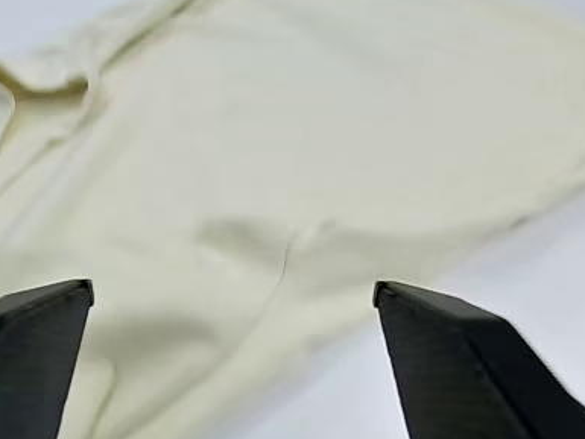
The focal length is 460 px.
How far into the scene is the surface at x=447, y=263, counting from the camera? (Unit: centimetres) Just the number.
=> 19.9
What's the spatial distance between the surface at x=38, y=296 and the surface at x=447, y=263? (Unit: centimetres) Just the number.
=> 16.3
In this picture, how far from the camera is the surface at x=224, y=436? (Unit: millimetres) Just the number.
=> 152
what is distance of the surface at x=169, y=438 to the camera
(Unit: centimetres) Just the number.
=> 15.0
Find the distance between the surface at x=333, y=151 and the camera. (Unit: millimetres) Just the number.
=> 242
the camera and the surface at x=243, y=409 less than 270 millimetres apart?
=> Yes.
